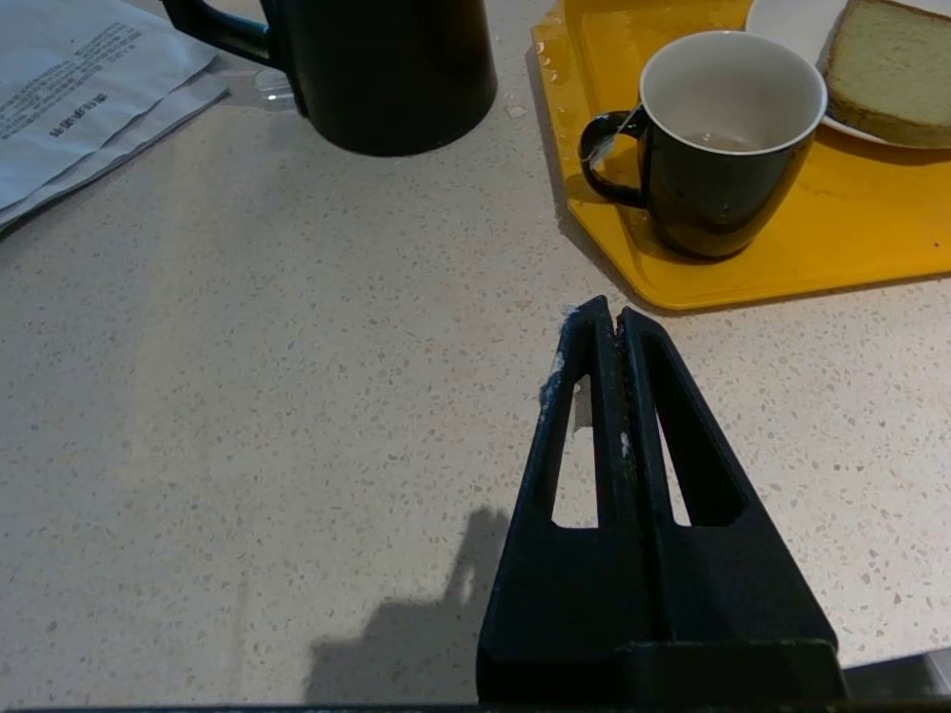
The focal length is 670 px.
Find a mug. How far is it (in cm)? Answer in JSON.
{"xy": [722, 120], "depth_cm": 38.2}
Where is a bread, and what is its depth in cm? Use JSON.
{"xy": [909, 59], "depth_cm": 44.7}
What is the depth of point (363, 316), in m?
0.376
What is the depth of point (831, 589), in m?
0.302
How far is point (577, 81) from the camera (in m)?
0.433
